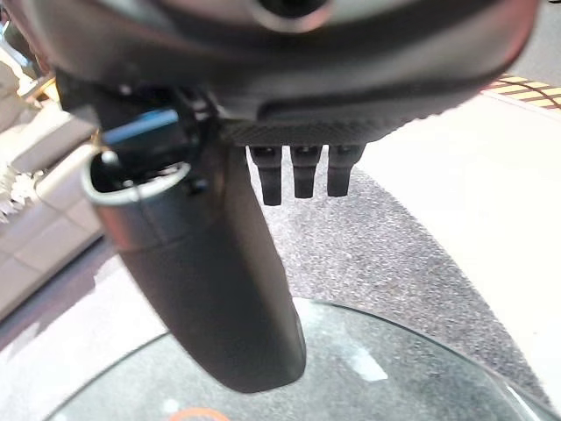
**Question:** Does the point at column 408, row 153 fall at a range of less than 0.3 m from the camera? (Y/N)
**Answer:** N

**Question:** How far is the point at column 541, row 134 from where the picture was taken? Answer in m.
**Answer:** Around 0.52 m

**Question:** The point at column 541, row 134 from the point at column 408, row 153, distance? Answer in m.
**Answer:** Around 0.24 m

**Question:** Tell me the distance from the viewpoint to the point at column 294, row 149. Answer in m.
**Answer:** Around 0.11 m

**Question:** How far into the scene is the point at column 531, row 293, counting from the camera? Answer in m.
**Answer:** Around 0.38 m

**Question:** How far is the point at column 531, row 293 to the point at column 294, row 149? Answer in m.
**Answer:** Around 0.46 m

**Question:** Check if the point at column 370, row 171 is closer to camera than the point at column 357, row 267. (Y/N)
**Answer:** N

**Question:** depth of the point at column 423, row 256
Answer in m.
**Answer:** Around 0.48 m

